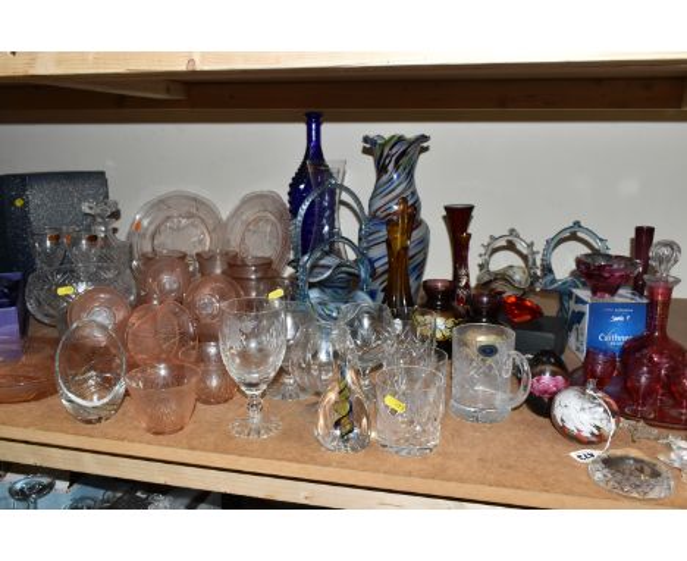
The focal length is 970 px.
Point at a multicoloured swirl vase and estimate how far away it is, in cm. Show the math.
Position in the image: (386, 206)
Opposite edges: (380, 301), (395, 135)
Apparent size = sqrt((395 - 380)^2 + (301 - 135)^2) = 167 px
Physical size ≈ 26.4 cm
Distance = focal length * physical size / apparent size = 970 * 26.4 / 167 = 153.3 cm
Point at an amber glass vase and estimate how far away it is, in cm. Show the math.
Position in the image: (400, 259)
Opposite edges: (397, 316), (401, 197)
Apparent size = sqrt((401 - 397)^2 + (316 - 197)^2) = 119 px
Physical size ≈ 17.8 cm
Distance = focal length * physical size / apparent size = 970 * 17.8 / 119 = 145.1 cm
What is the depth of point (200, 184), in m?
1.88
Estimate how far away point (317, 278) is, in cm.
153.2
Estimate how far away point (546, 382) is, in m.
1.29
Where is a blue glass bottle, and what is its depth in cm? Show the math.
Position in the image: (306, 188)
Opposite edges: (310, 112), (310, 250)
Apparent size = 250 - 112 = 138 px
Physical size ≈ 22.7 cm
Distance = focal length * physical size / apparent size = 970 * 22.7 / 138 = 159.6 cm
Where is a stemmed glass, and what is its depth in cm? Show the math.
Position in the image: (253, 356)
Opposite edges: (251, 298), (254, 436)
Apparent size = sqrt((254 - 251)^2 + (436 - 298)^2) = 138 px
Physical size ≈ 18.3 cm
Distance = focal length * physical size / apparent size = 970 * 18.3 / 138 = 128.6 cm
